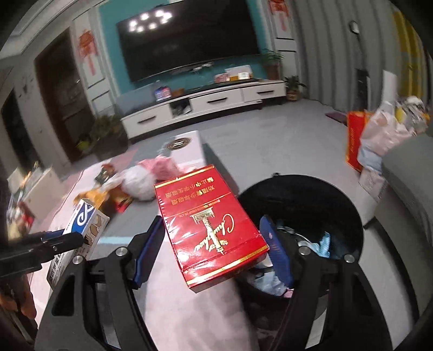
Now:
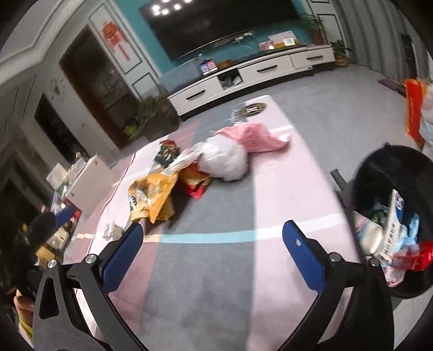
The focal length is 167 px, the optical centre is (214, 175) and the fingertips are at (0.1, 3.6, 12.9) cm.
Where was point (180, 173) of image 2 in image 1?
[110, 192]
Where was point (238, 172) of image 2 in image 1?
[149, 195]
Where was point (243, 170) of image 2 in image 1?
[153, 194]
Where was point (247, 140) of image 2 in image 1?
[160, 170]
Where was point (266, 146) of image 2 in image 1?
[174, 176]
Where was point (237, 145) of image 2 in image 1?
[149, 174]
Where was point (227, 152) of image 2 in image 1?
[140, 179]
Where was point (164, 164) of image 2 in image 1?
[102, 183]
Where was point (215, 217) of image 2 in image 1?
[130, 227]
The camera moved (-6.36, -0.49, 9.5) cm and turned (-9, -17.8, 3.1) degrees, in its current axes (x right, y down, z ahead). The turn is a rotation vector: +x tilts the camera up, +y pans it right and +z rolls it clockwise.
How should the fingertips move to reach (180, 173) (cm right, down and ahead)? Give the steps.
In image 1: (110, 192)
Lens distortion: too large to triangulate
Estimated depth ≈ 29.6 cm
Right of the camera ≈ -6.1 cm
Down from the camera ≈ -0.5 cm
From the fingertips = (right, down, depth) - fingertips = (-6.1, -0.5, 29.6) - (0.1, 3.6, 12.9) = (-6.2, -4.1, 16.7) cm
Between the fingers? no
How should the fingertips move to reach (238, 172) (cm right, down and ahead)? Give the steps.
In image 1: (149, 195)
Lens distortion: too large to triangulate
Estimated depth ≈ 25.1 cm
Right of the camera = (x - centre x) × depth / focal length = (238 - 214) × 25.1 / 167 = 3.6 cm
Down from the camera = (y - centre y) × depth / focal length = (172 - 175) × 25.1 / 167 = -0.5 cm
From the fingertips = (right, down, depth) - fingertips = (3.6, -0.5, 25.1) - (0.1, 3.6, 12.9) = (3.5, -4.1, 12.2) cm
Between the fingers? no
